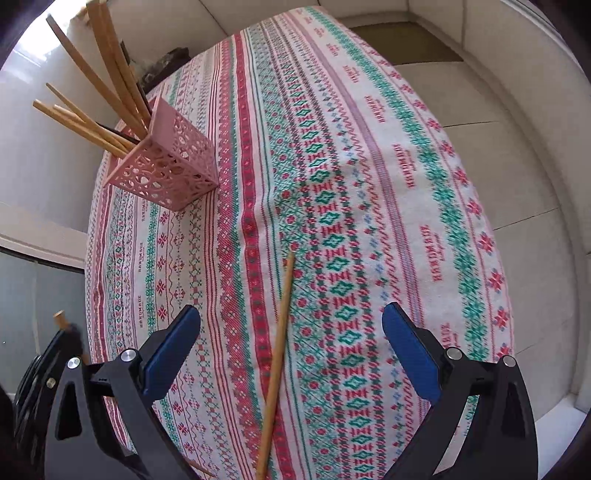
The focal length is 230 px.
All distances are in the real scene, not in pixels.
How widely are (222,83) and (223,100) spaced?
0.169 feet

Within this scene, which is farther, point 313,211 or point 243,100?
point 243,100

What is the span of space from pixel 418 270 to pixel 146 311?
11.07 inches

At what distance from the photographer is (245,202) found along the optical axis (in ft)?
0.67

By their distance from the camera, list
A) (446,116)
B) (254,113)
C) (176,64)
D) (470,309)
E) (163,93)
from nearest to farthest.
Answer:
(470,309), (254,113), (163,93), (446,116), (176,64)

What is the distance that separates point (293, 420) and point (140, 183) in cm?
24.5

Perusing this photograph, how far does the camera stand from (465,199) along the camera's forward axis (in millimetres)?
133

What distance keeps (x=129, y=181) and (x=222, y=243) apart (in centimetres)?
10.9

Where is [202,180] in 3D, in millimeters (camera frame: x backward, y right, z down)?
(-206, -88, -63)

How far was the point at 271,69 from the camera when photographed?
9.62 inches

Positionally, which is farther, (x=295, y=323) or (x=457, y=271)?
(x=295, y=323)

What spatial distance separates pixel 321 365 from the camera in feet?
0.48

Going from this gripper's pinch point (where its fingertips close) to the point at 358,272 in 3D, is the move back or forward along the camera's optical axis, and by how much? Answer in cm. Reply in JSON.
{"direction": "forward", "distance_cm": 2.4}

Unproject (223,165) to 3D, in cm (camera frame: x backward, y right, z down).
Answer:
(-22.9, -7.4, -8.5)

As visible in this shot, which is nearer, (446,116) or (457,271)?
(457,271)

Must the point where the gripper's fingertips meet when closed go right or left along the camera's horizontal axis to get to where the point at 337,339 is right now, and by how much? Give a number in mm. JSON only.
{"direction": "right", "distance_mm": 31}

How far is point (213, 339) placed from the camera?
0.18 m

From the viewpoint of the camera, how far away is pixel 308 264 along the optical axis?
0.553 feet

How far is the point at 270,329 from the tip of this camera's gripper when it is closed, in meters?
0.05

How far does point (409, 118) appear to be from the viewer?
163mm

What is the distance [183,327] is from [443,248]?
16.4cm

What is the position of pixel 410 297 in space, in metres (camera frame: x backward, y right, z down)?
(-0.136, 0.080, 0.036)

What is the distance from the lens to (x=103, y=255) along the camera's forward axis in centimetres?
29.2

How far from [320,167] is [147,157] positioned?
0.475 ft

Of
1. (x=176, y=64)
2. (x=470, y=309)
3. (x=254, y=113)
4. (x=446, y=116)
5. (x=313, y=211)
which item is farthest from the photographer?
(x=176, y=64)

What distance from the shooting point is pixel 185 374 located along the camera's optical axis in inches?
7.34

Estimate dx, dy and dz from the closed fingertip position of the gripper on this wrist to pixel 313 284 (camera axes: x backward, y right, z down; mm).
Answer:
(-35, 15, -7)
